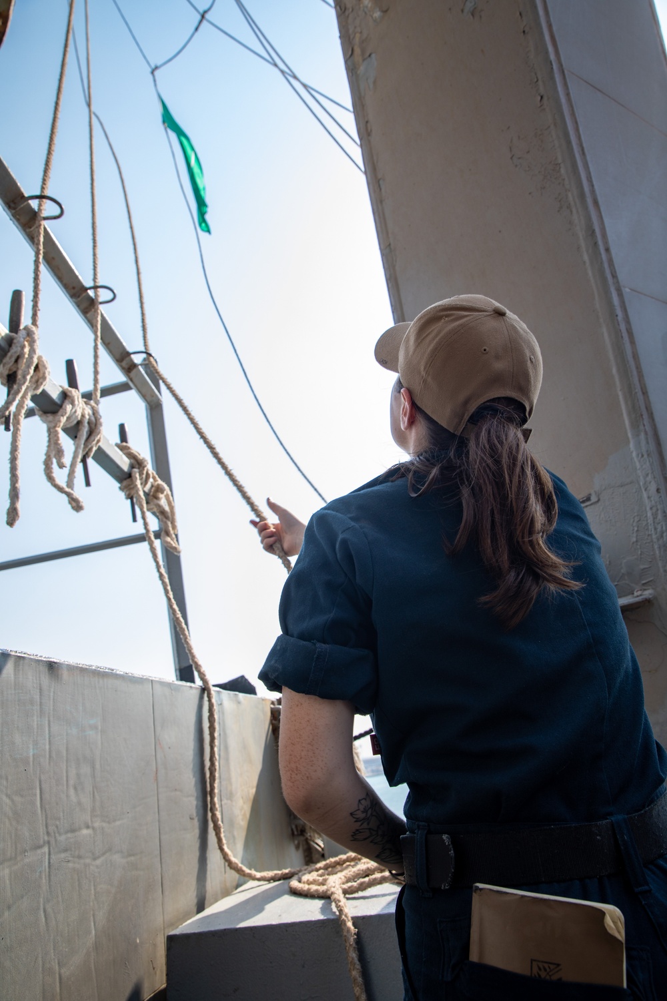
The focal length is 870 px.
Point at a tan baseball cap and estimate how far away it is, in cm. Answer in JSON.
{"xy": [463, 358], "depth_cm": 117.4}
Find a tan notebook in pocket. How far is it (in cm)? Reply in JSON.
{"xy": [548, 935], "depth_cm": 89.5}
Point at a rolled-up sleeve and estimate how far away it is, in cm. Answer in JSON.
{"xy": [327, 618], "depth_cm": 103.7}
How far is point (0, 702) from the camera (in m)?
1.35
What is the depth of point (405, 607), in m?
1.04
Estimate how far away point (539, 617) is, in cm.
104.4
